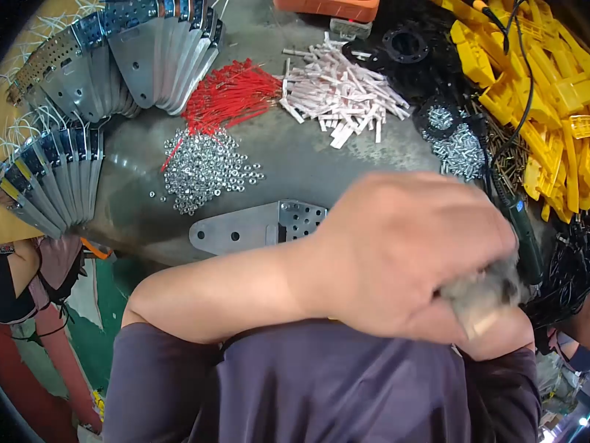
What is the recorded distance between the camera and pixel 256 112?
0.774ft

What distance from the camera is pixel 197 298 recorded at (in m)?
0.154

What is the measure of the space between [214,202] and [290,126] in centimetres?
11.8

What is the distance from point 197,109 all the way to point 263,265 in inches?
7.89

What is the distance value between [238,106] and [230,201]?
107 mm

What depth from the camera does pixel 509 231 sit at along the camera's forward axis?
0.196ft

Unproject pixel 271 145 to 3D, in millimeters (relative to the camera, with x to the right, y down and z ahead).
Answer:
(-26, -83, 237)

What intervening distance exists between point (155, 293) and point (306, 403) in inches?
6.32

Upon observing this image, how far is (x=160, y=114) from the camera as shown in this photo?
0.232 m

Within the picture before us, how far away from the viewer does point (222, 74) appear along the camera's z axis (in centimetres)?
21.7

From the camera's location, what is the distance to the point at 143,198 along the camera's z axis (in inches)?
9.43

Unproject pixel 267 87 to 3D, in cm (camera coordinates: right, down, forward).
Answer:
(-3.2, -15.1, 22.2)

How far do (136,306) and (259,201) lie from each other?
0.179 meters

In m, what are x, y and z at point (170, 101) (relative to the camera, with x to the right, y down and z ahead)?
(-0.141, -0.137, 0.201)

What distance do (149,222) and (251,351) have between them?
197mm

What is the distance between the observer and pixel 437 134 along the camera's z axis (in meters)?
0.222

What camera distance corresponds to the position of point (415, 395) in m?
0.121

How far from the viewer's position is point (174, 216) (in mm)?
242
